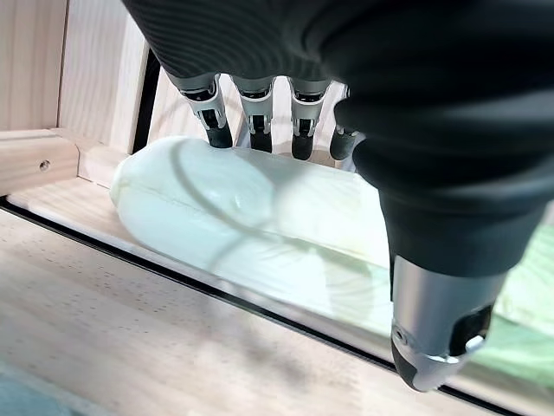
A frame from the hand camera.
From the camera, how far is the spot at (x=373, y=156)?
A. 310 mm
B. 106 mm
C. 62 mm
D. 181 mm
C

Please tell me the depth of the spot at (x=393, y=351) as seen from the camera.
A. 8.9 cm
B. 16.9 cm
A

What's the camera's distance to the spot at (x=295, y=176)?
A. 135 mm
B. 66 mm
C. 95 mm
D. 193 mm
A

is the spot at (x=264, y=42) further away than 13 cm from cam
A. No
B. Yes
A

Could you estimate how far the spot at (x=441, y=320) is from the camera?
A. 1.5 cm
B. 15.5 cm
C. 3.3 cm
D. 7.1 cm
D

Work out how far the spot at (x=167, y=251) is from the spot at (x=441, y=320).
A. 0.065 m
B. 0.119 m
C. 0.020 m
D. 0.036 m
B

